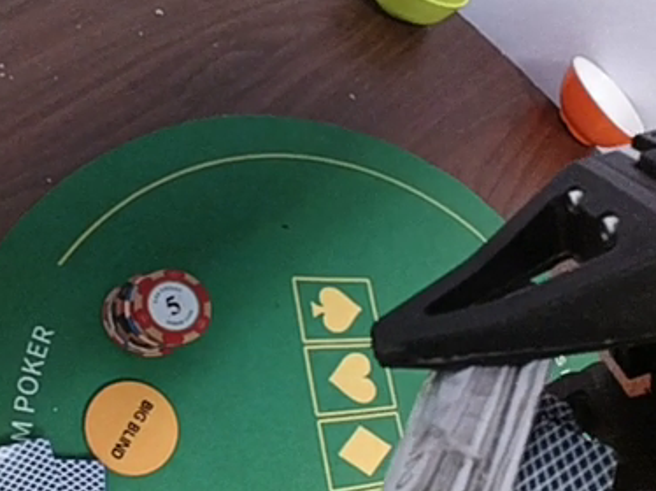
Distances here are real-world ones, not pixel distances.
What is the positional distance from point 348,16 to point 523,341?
47.8 cm

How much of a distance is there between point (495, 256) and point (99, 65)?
339 millimetres

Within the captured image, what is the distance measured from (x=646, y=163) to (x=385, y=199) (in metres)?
0.304

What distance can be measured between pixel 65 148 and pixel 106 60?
0.085m

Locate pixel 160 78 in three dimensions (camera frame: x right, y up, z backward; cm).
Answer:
(-12.1, 12.1, -40.3)

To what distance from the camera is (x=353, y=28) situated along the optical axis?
528 millimetres

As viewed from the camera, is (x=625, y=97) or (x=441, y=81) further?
(x=625, y=97)

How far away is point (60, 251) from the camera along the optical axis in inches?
12.24

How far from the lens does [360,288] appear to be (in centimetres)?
38.8

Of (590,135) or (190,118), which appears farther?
(590,135)

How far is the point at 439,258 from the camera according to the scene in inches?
16.99

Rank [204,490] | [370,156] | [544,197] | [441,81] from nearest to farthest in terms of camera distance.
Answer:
1. [544,197]
2. [204,490]
3. [370,156]
4. [441,81]

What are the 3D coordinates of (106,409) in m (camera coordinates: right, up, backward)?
(-0.114, -0.083, -0.280)

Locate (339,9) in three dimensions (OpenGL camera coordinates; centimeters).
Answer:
(1.0, 22.5, -53.4)

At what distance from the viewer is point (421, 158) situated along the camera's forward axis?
0.478 m

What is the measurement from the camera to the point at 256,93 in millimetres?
435

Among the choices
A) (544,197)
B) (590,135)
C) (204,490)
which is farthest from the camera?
(590,135)

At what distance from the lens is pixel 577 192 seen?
5.67 inches

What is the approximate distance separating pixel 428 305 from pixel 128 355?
208mm

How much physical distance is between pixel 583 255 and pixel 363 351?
0.236 meters

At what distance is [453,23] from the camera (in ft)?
2.028

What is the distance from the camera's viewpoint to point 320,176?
0.420 meters

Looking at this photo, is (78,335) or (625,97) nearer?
(78,335)
